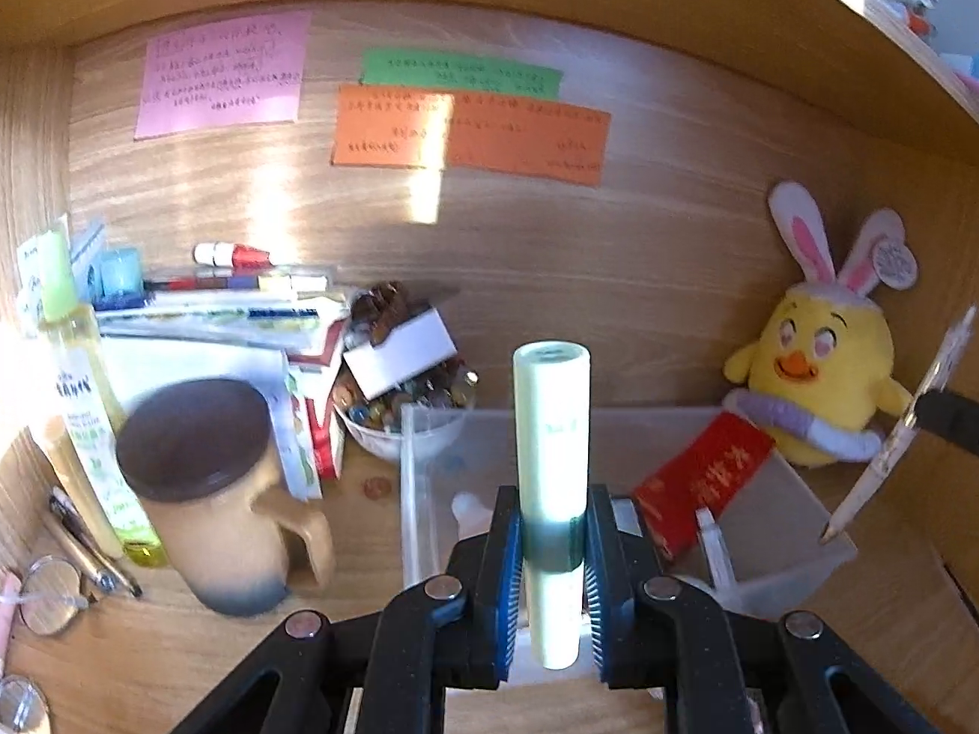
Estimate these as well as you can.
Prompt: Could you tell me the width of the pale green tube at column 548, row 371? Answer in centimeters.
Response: 1.5

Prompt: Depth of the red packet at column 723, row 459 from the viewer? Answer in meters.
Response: 0.319

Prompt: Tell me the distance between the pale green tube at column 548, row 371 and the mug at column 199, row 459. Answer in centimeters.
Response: 17.4

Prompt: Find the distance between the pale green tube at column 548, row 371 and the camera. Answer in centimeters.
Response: 9.0

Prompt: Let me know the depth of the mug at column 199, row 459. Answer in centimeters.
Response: 15.7

